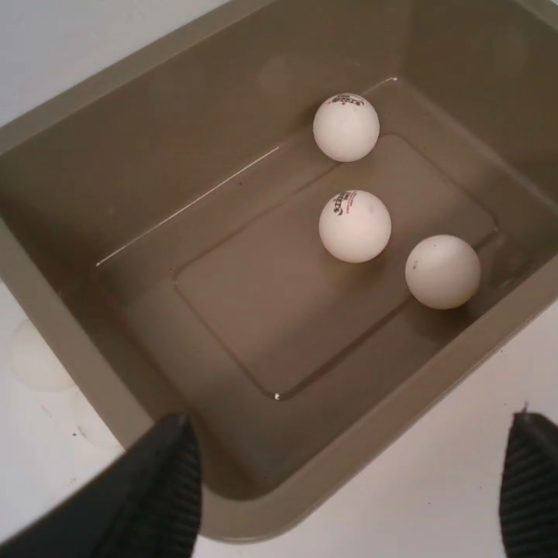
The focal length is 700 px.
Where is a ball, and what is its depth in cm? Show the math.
Pixel: (346, 121)
Opposite edges: (346, 93), (346, 161)
Size in pixels = 161 - 93 = 68 px
Real size ~ 3.9 cm
Distance = focal length * real size / size in pixels = 700 * 3.9 / 68 = 40.1 cm
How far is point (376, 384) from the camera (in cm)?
36.2
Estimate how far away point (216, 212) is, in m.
0.412
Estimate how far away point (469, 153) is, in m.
0.437
